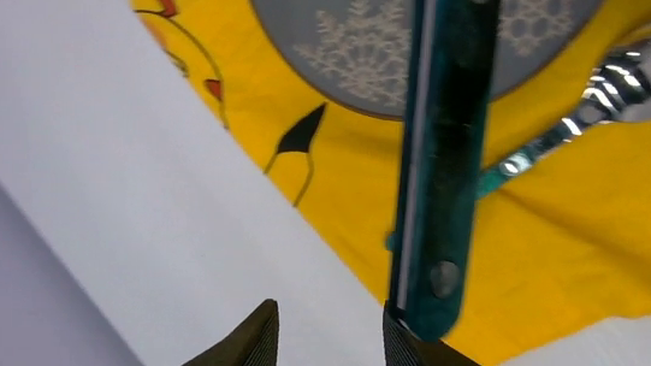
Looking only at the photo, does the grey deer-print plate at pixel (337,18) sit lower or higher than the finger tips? The grey deer-print plate at pixel (337,18) is higher in the photo.
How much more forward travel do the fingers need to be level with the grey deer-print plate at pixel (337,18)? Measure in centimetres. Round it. I'd say 20 cm.
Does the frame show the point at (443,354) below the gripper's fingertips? Yes.
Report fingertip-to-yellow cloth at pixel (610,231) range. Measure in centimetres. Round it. About 19 cm straight-line.
